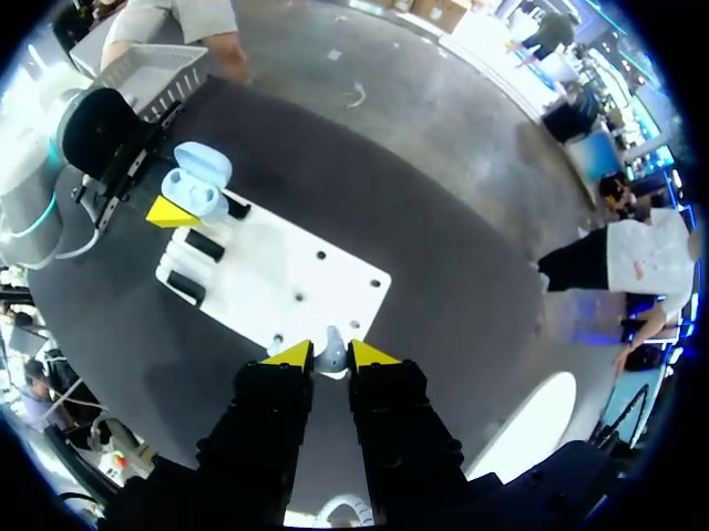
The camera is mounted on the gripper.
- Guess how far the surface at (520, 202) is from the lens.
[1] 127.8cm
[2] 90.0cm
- [1] 127.8cm
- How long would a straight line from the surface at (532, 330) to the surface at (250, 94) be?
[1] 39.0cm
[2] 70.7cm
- [2] 70.7cm
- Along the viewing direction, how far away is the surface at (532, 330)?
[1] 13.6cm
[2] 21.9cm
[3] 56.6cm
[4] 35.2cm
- [4] 35.2cm
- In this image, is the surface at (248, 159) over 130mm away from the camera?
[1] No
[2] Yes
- [2] Yes
